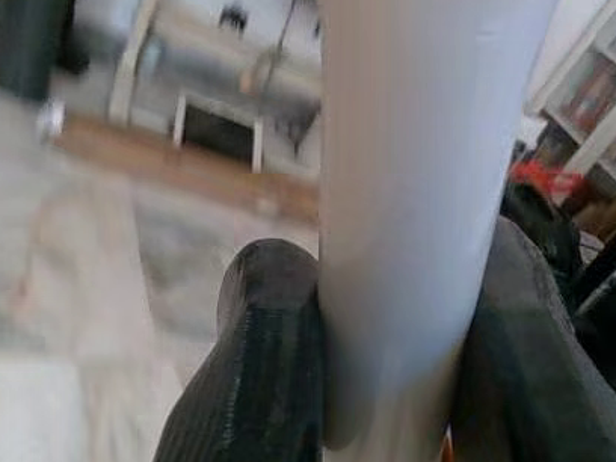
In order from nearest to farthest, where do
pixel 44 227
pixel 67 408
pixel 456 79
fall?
pixel 456 79 → pixel 67 408 → pixel 44 227

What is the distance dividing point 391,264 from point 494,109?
0.80 inches

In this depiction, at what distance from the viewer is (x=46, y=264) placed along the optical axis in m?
1.090

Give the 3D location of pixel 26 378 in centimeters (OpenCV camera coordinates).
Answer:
(-41.4, 21.8, 91.6)

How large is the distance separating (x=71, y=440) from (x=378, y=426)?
91.2cm

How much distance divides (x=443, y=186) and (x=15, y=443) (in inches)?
36.68

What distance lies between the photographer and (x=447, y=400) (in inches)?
3.18

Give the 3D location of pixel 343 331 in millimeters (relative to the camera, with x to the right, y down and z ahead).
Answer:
(5, 13, 77)

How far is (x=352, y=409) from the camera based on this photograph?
0.081 m

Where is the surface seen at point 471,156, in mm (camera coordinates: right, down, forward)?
(17, -8, 63)

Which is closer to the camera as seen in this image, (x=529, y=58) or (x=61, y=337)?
(x=529, y=58)

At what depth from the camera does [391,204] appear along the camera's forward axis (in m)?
0.067

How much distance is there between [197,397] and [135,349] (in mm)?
1030

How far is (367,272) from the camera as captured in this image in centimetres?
7.1

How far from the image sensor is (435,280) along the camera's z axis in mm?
69

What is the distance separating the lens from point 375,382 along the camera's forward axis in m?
0.078

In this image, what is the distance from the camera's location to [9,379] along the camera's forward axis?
90.3 cm

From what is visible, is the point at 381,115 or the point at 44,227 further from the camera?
the point at 44,227

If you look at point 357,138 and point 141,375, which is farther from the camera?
point 141,375

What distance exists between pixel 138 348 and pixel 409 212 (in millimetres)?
1043

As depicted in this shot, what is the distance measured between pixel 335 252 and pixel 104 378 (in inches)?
38.64

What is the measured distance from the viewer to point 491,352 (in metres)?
0.060

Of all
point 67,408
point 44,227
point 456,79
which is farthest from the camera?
point 44,227
